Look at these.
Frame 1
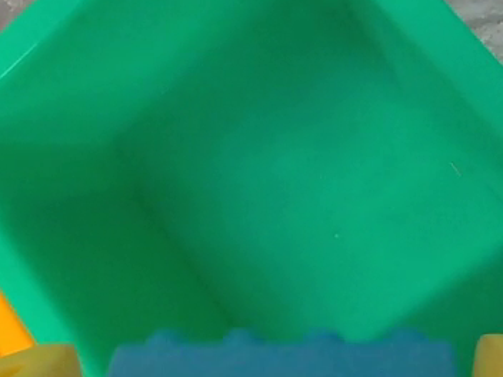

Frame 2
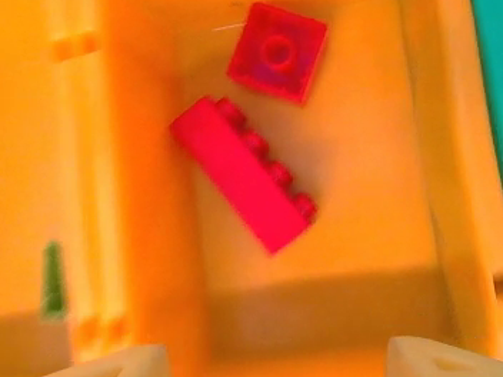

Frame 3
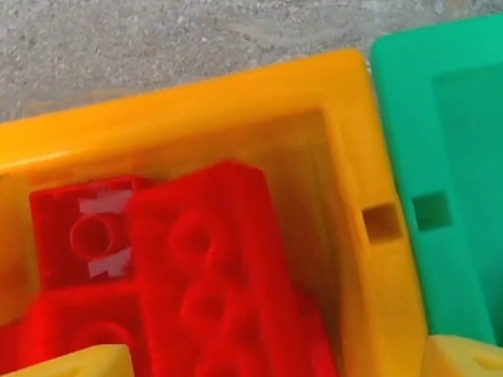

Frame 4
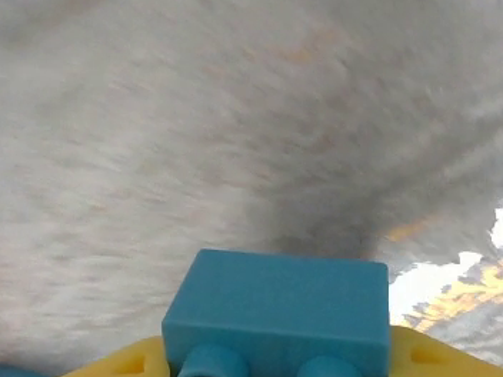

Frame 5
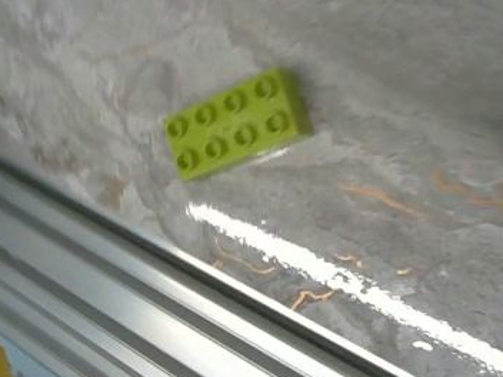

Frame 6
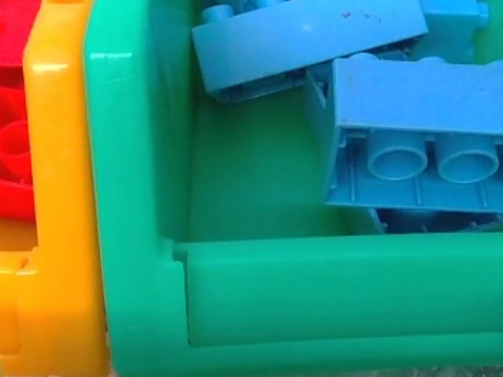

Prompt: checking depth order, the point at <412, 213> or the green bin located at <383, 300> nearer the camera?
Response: The green bin located at <383, 300>

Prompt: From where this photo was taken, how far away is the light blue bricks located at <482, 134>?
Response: ~4.5 inches

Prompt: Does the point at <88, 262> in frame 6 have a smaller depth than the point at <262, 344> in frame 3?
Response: Yes

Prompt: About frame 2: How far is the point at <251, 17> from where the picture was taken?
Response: ~8.5 inches

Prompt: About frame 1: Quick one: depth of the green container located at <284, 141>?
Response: ~7.6 inches

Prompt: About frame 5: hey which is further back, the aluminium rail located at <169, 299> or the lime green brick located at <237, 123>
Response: The aluminium rail

